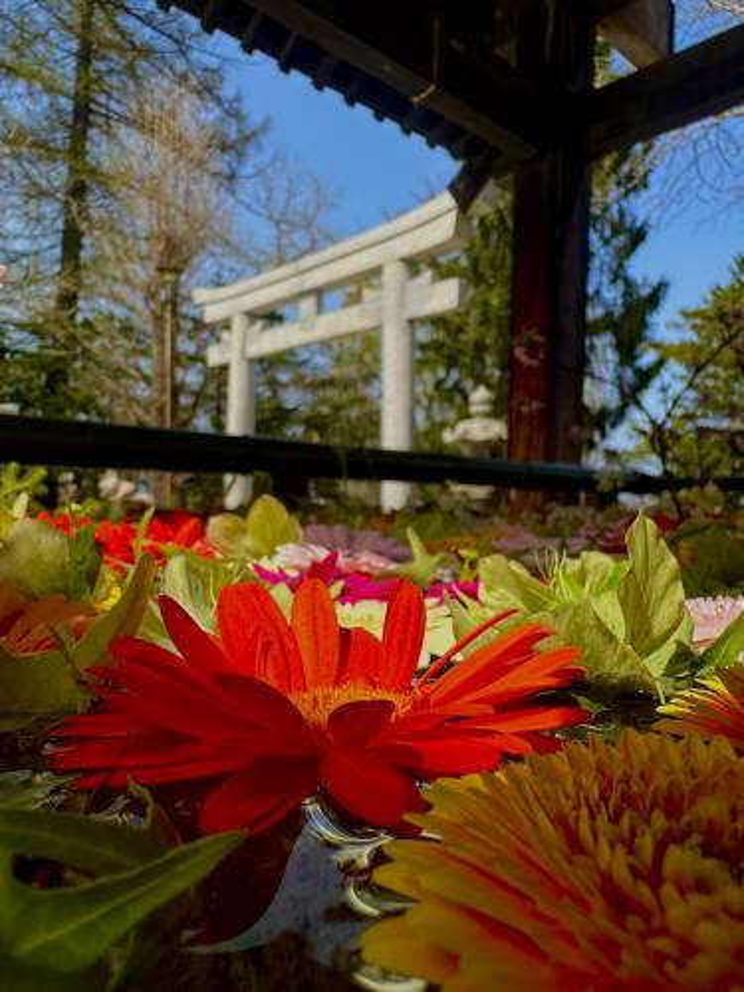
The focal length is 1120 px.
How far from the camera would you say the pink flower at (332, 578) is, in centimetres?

41.7 centimetres

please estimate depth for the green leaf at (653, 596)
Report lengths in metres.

0.373 metres

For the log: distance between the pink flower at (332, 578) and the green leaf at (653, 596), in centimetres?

11.7 centimetres

